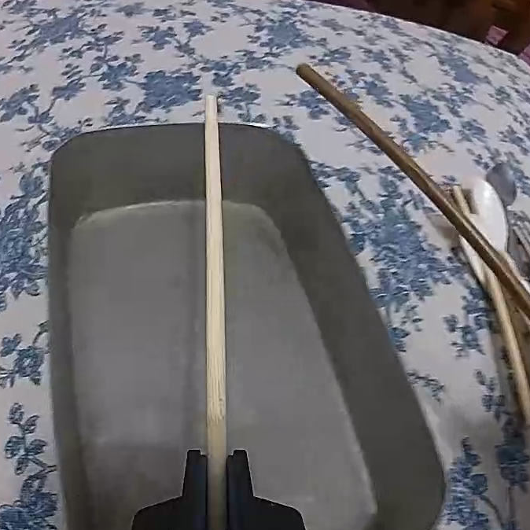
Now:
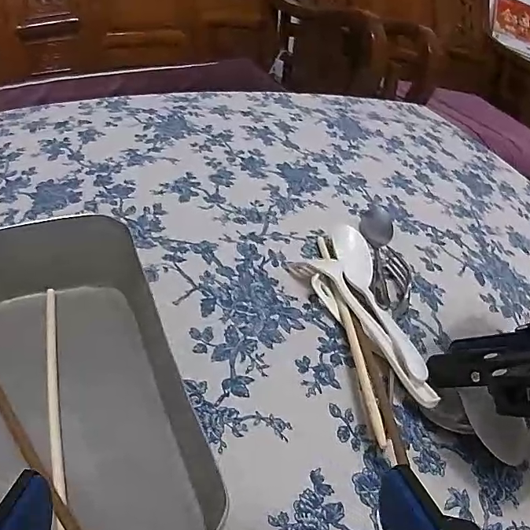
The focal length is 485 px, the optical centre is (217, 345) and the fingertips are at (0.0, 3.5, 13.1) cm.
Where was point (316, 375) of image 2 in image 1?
[463, 337]
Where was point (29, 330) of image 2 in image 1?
[161, 245]
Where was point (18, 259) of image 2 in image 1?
[160, 160]
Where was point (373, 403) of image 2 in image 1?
[521, 377]
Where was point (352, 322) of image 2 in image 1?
[500, 290]
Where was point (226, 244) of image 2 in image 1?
[367, 175]
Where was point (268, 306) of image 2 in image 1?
[415, 253]
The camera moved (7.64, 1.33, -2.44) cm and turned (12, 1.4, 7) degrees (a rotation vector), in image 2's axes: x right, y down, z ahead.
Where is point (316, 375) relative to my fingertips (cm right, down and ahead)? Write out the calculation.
In image 1: (463, 337)
Lens distortion: too large to triangulate
Estimated depth ~ 27.1 cm
Right of the camera ~ 5.7 cm
Down from the camera ~ 1.7 cm
From the fingertips = (right, down, depth) - fingertips = (5.7, 1.7, 27.1) - (0.0, 3.5, 13.1) = (5.7, -1.8, 14.0) cm
Would the fingertips close on that exact spot? no
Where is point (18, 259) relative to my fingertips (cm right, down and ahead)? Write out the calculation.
In image 1: (160, 160)
Lens distortion: too large to triangulate
Estimated depth ~ 27.7 cm
Right of the camera ~ -12.2 cm
Down from the camera ~ -5.3 cm
From the fingertips = (right, down, depth) - fingertips = (-12.2, -5.3, 27.7) - (0.0, 3.5, 13.1) = (-12.2, -8.8, 14.6) cm
Would the fingertips close on that exact spot? no
